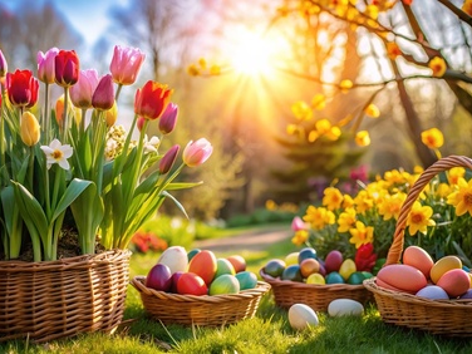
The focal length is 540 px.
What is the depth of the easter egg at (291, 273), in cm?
273.2
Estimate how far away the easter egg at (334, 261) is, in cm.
284.8
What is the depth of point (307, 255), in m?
2.94
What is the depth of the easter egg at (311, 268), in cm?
273.6
